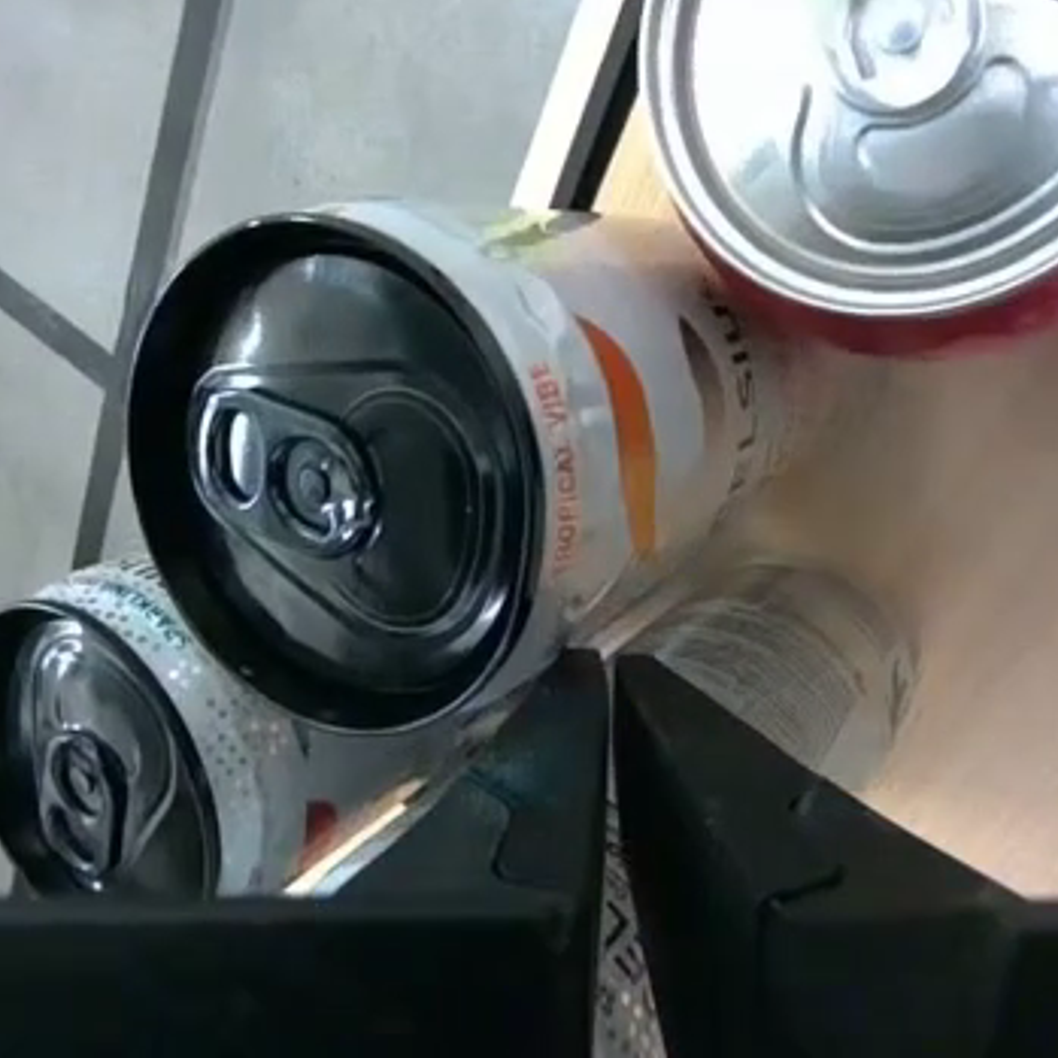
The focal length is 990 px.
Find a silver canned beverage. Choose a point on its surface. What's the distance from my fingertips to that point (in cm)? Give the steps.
Where the fingertips would meet: at (608, 692), depth ≈ 11.0 cm
Silver canned beverage: at (465, 407), depth ≈ 9.3 cm
Ahead = object depth - fingertip depth = 9.3 - 11.0 = -1.7 cm
Right of the fingertips ≈ -1.5 cm
Down from the fingertips ≈ -3.0 cm
Total distance = √(ahead² + right² + down²) = √((-1.7)² + (-1.5)² + (-3.0)²) = 3.8 cm
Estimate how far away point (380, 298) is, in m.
0.096
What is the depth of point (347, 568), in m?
0.103
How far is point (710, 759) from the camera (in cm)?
7.7
